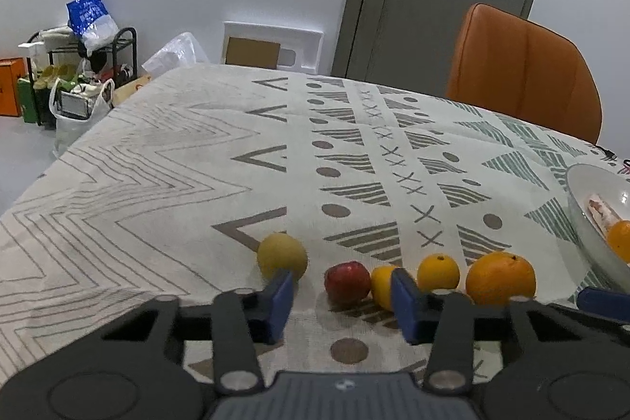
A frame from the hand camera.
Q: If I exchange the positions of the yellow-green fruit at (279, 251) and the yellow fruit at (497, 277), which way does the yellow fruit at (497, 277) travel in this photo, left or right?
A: Left.
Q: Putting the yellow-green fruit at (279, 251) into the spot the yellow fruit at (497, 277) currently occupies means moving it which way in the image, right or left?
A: Right.
